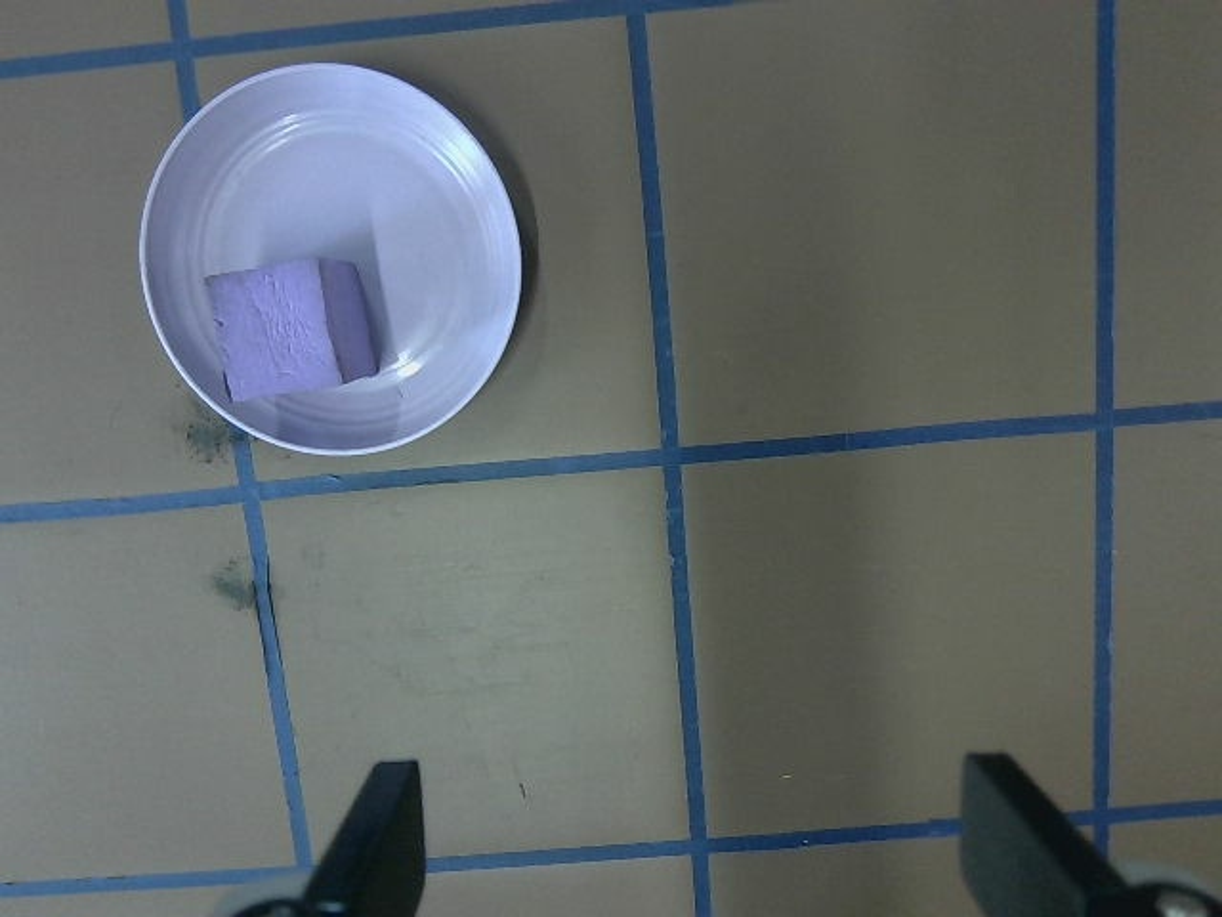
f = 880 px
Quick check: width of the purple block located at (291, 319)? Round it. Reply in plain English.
Around 7 centimetres, I'd say.
